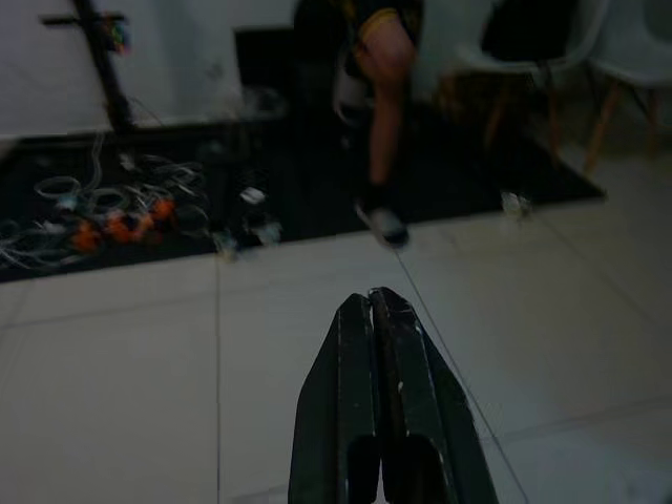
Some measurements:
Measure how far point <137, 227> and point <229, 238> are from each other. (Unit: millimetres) About 352 mm
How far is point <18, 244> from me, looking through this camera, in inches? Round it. About 55 in
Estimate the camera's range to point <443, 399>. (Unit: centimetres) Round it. About 7 cm
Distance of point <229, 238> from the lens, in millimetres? About 1323 mm
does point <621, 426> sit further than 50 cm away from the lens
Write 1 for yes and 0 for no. 1
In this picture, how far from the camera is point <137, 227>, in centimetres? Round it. About 142 cm
